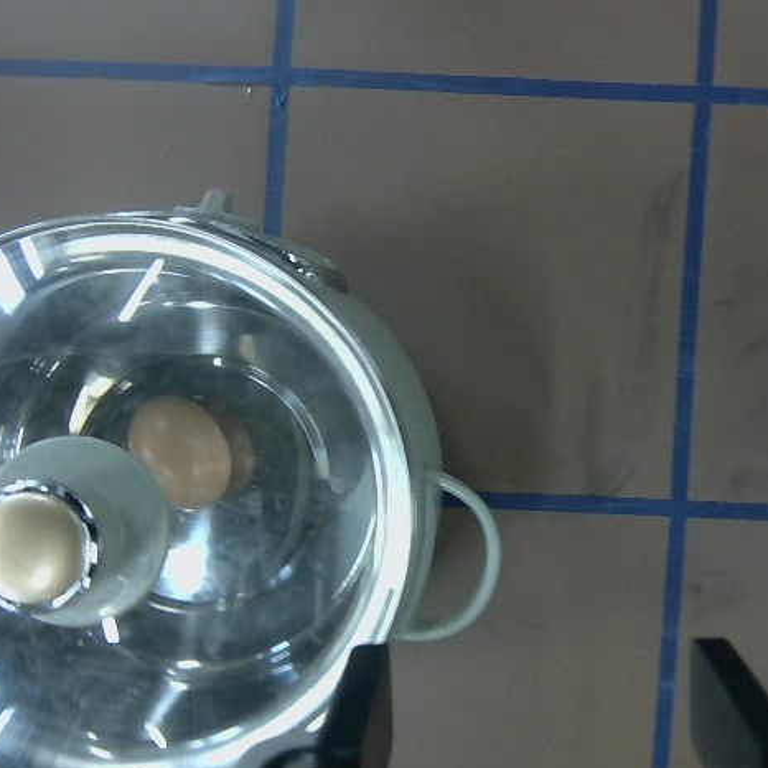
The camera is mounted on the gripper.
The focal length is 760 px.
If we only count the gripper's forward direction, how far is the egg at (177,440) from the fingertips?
204 millimeters
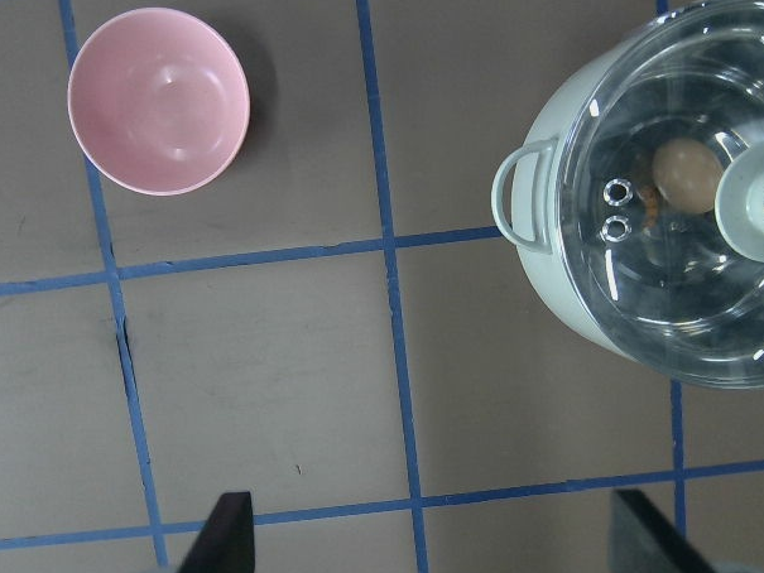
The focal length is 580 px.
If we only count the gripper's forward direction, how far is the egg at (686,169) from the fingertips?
266 millimeters
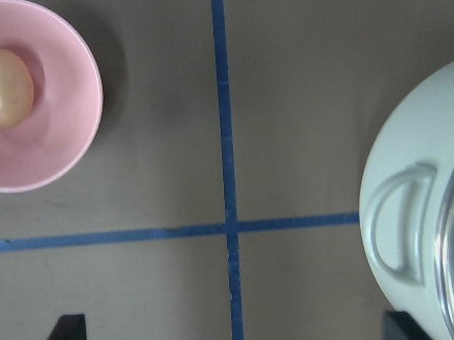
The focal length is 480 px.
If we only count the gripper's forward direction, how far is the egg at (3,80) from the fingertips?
217 millimeters
